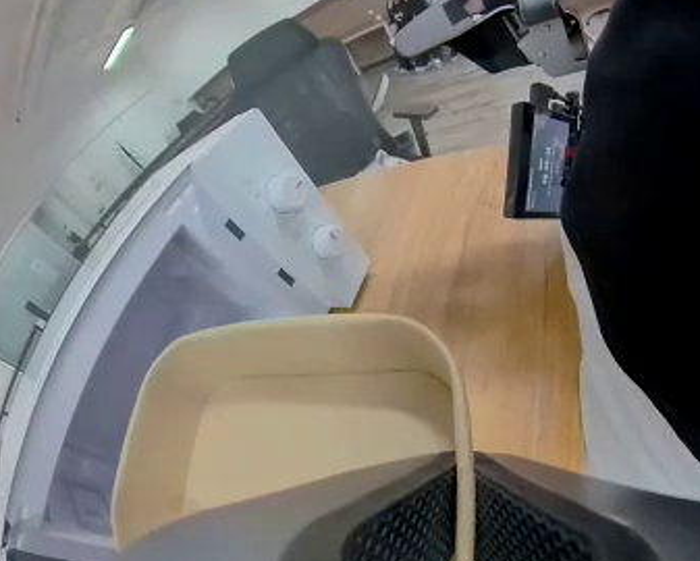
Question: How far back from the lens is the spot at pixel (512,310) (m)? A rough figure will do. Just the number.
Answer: 0.29

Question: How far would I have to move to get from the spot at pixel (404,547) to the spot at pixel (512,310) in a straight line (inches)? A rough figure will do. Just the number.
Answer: 11

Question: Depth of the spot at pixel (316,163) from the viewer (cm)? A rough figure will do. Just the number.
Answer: 130

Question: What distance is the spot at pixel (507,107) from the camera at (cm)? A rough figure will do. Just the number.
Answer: 202

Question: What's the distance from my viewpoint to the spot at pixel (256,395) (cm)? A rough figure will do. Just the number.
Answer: 17

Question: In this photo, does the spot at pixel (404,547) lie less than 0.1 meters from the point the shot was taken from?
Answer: yep

